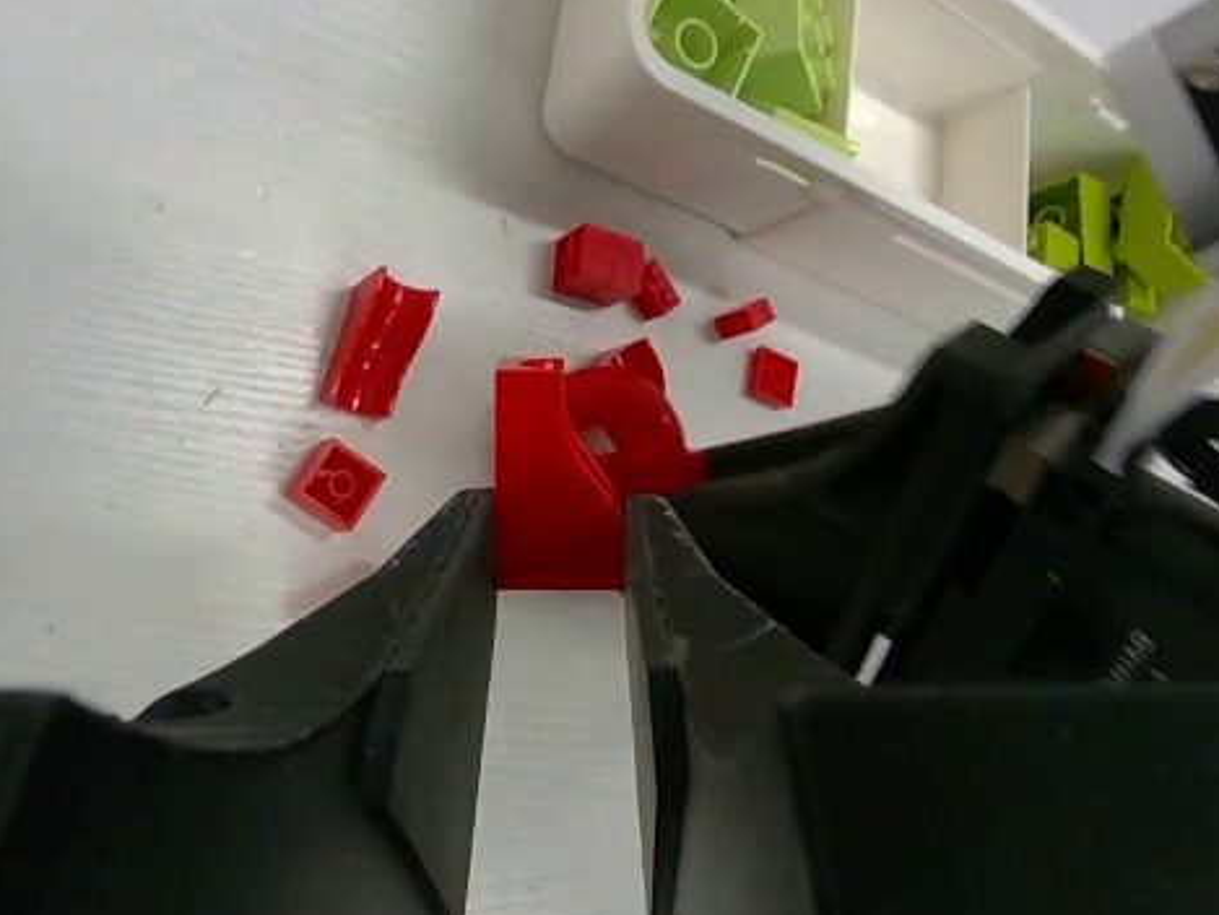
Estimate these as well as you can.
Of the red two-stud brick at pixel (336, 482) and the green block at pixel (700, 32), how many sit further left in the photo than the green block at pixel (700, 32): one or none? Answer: One
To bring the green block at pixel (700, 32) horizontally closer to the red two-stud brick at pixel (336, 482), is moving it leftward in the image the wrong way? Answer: No
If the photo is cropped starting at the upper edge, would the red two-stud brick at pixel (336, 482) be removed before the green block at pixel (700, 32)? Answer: No
